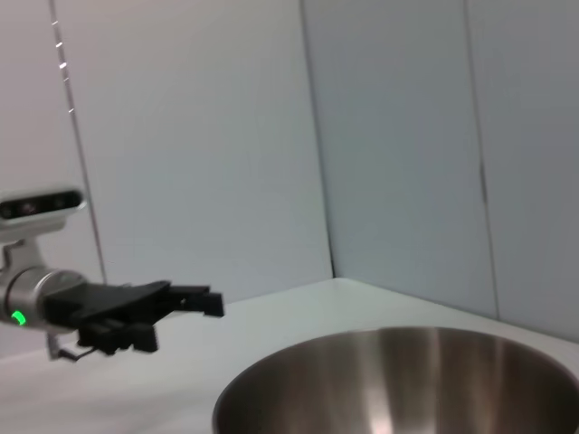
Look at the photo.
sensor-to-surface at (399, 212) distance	0.85 m
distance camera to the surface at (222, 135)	0.93 m
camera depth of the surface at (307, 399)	0.42 m
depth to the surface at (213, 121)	0.92 m
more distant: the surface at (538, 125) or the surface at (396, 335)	The surface at (538, 125)
